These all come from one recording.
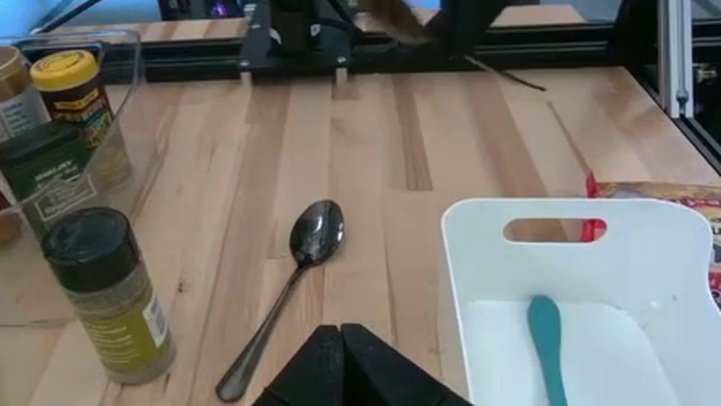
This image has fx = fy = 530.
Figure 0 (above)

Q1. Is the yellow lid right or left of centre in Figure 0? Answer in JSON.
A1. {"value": "left"}

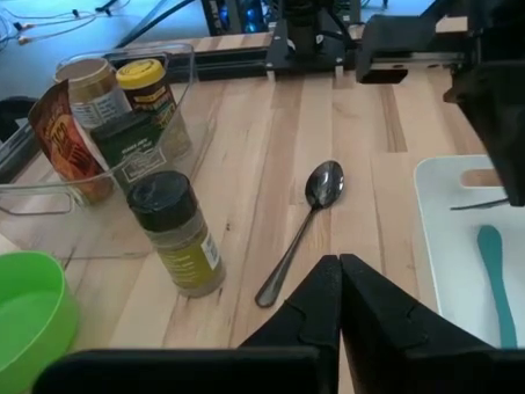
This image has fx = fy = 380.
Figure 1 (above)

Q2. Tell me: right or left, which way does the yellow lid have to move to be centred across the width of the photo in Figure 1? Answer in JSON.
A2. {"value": "right"}

